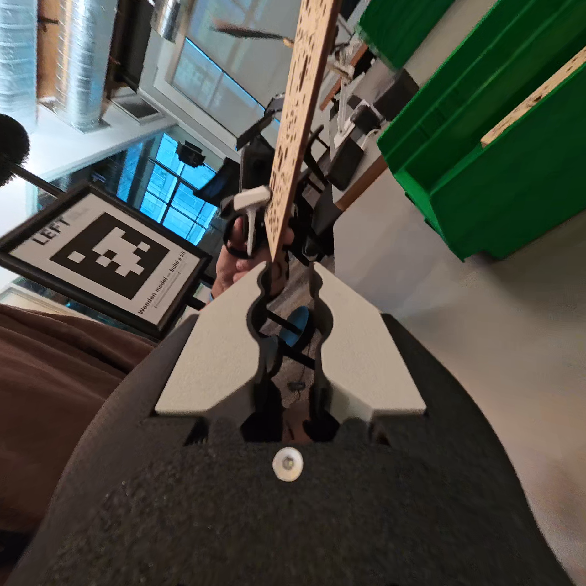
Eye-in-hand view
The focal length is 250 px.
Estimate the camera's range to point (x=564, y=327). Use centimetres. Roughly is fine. The camera sees point (x=564, y=327) at a depth of 16 centimetres.
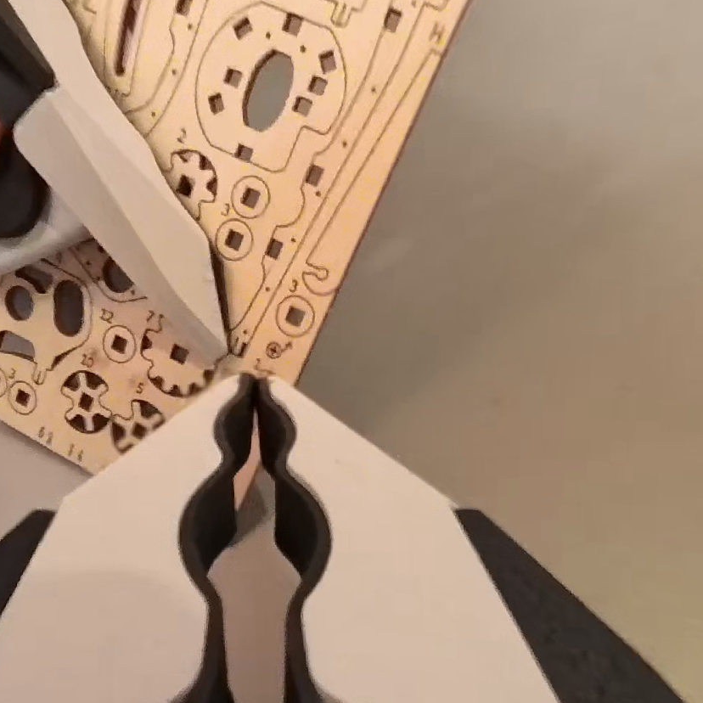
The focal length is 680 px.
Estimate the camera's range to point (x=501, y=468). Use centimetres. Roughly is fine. The camera sees point (x=501, y=468) at a depth of 18 centimetres.
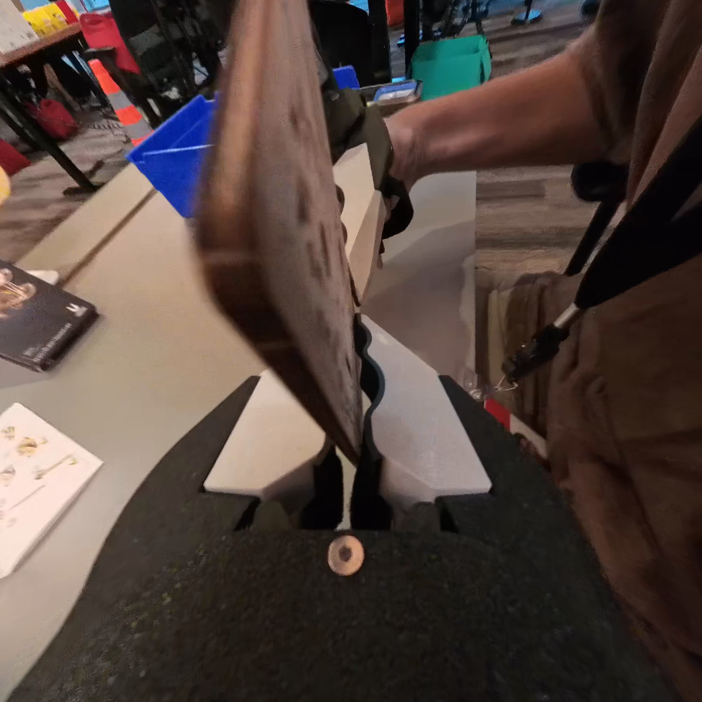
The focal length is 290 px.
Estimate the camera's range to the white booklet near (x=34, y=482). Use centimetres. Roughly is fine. The camera sees the white booklet near (x=34, y=482) at a depth of 26 centimetres.
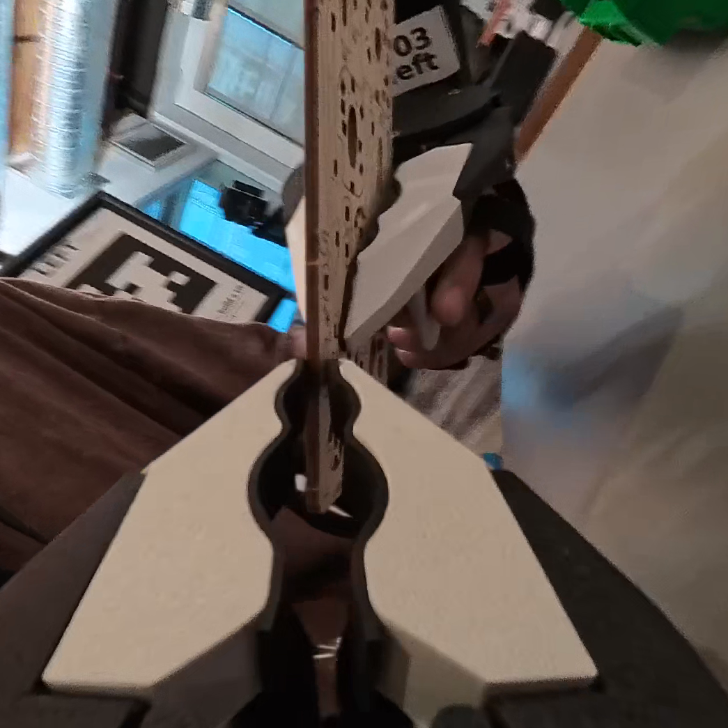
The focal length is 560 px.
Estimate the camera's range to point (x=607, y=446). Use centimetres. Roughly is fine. The camera sees point (x=607, y=446) at a depth of 22 centimetres.
